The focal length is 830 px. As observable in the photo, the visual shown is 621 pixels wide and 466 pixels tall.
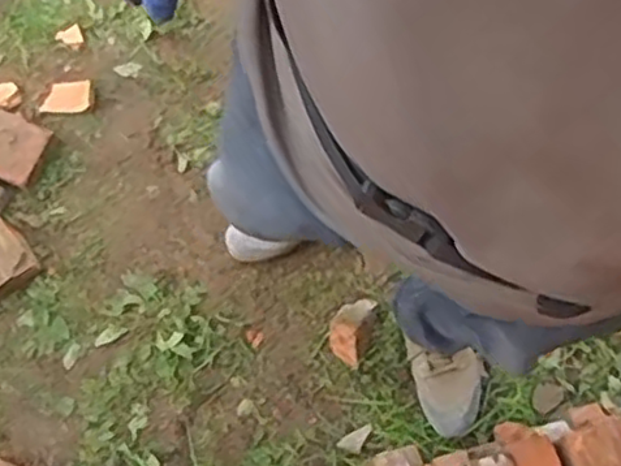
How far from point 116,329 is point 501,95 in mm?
1286

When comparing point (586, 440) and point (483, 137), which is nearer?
point (483, 137)

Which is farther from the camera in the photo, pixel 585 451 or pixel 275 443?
pixel 275 443

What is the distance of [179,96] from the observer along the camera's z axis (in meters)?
1.63

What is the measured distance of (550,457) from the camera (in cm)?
95.9

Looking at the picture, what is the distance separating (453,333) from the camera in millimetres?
1238

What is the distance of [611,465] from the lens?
94.9cm

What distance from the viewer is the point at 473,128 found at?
35.4 centimetres

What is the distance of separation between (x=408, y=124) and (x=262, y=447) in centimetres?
115.7

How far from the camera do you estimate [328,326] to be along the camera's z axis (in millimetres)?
1496

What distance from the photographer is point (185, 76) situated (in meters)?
1.64

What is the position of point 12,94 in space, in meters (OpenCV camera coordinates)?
(-0.593, -0.276, 1.663)

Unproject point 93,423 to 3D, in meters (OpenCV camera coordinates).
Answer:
(-0.385, 0.338, 1.479)

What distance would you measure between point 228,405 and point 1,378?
42.5cm

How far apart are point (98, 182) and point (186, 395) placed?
443mm

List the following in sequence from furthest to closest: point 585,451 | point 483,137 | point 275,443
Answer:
1. point 275,443
2. point 585,451
3. point 483,137

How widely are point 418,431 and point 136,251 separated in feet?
2.03

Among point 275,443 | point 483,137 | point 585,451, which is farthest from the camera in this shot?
point 275,443

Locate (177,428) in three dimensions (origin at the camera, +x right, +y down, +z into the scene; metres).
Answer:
(-0.234, 0.345, 1.464)

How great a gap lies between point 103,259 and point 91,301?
0.267 feet

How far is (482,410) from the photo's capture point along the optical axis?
1417 mm

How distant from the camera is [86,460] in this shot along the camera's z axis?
146.0cm

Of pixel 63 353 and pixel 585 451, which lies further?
pixel 63 353
